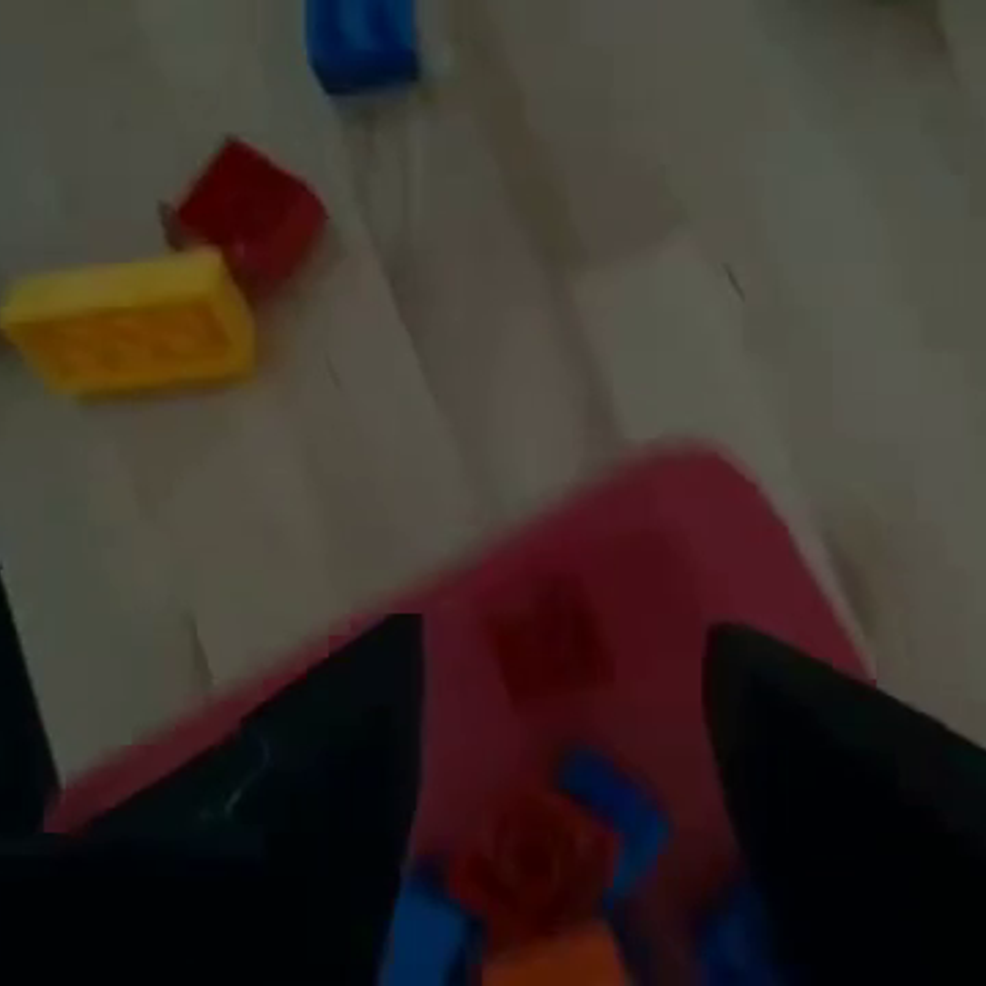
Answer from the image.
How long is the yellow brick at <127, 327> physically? ~67 millimetres
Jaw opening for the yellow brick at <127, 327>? ~37 millimetres
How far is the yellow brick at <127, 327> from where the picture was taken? ~255 millimetres
